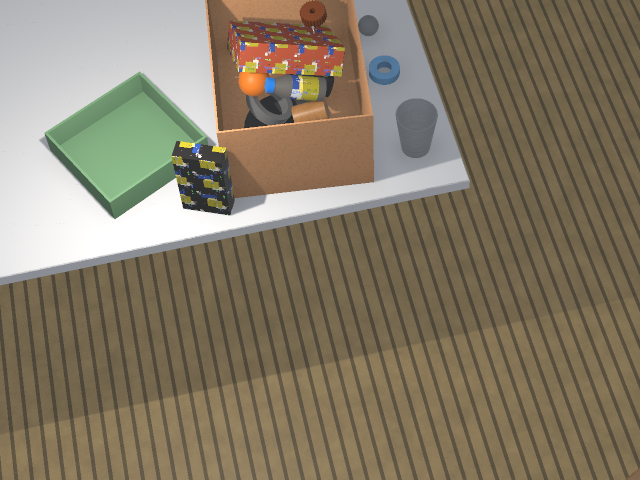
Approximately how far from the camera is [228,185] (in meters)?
2.62

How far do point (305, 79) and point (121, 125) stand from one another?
442mm

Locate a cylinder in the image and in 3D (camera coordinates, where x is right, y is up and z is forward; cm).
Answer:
(310, 111), at (-1.9, 25.8, 266.4)

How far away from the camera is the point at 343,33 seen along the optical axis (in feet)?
9.57

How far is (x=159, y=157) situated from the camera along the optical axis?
2766 millimetres

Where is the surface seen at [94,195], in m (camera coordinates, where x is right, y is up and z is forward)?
(-0.460, 0.091, 2.710)

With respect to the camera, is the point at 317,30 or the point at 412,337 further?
the point at 412,337

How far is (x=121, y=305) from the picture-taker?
333.1 centimetres

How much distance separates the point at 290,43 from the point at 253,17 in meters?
0.23

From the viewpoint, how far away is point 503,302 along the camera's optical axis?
3.29 meters

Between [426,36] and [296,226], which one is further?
[426,36]

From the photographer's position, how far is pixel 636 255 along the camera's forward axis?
3.35 metres

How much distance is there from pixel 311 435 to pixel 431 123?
2.769 feet

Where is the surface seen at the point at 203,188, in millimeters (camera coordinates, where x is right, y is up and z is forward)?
(-230, 102, 2618)

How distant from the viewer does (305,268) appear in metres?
3.37

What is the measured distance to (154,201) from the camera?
270.9 cm

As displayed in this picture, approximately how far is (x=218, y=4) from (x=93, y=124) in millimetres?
367

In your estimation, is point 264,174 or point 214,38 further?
point 214,38
